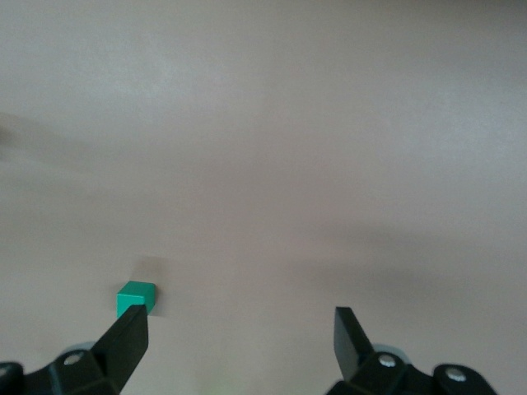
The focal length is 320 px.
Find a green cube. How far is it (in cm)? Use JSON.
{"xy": [134, 298], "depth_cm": 54.6}
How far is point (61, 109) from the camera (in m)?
0.534
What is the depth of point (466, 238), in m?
0.568
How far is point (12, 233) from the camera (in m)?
0.578
